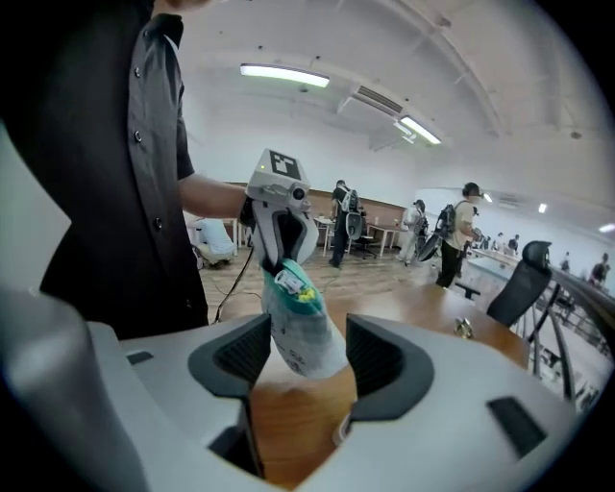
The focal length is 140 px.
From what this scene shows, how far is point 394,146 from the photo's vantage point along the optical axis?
10.651 ft

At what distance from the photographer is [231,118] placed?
2.322 m

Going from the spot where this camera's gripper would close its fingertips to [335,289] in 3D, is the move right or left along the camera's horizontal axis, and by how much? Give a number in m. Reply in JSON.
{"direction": "right", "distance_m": 0.382}

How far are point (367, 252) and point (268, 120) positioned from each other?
3.829 meters

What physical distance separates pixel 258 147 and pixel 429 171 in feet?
14.923

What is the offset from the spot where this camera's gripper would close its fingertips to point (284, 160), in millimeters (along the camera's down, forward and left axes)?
(-178, 99, 28)

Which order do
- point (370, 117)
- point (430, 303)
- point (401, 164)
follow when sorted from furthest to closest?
point (401, 164), point (370, 117), point (430, 303)

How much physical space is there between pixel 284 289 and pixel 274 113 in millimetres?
3771

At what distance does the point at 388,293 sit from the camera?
53.6 cm

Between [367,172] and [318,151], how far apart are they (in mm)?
1364

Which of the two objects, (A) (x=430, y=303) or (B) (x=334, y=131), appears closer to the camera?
(A) (x=430, y=303)

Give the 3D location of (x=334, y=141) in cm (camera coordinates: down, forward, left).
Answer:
(-234.8, 297.3, -63.7)

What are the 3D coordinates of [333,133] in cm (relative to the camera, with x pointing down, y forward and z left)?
(-255.1, 290.3, -61.5)

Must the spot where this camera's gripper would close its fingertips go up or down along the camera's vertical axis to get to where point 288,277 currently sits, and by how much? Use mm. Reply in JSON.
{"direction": "up", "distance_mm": 22}

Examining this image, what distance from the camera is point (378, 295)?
1.708 feet

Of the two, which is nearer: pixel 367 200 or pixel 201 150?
pixel 201 150

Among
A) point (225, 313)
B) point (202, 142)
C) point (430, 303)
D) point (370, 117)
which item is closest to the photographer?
point (225, 313)

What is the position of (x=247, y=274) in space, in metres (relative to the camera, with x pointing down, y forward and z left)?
(0.460, 1.929, 0.850)

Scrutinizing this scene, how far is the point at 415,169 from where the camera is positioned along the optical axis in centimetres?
359.0

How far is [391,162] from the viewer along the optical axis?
3.379 meters

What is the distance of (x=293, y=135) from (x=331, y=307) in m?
3.471

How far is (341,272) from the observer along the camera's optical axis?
236.3 cm

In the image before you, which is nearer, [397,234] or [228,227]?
[228,227]

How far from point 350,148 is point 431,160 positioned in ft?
8.152

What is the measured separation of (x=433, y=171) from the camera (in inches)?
119.12

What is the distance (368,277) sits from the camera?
2.267 meters

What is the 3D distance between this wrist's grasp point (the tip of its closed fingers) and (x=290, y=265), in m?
0.043
